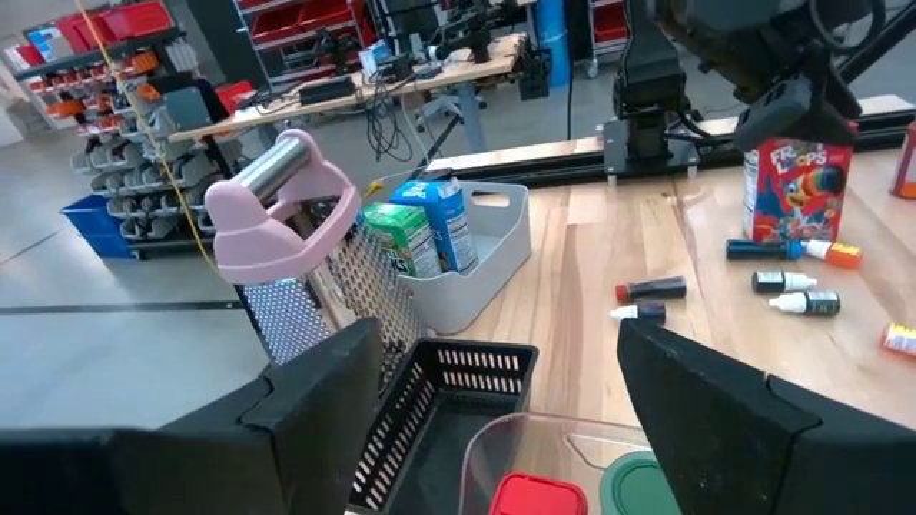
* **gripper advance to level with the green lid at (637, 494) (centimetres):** 6.2
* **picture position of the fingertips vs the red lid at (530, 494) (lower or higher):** higher
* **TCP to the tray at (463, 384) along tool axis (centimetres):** 25.8
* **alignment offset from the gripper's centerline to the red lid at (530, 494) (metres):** right 0.025 and down 0.142
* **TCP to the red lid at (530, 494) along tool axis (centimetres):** 9.0
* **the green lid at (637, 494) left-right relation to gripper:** right
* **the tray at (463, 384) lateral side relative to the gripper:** left
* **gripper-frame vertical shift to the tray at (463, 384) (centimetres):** down 19.0
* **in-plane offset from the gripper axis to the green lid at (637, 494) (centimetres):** right 6.8 and down 11.3
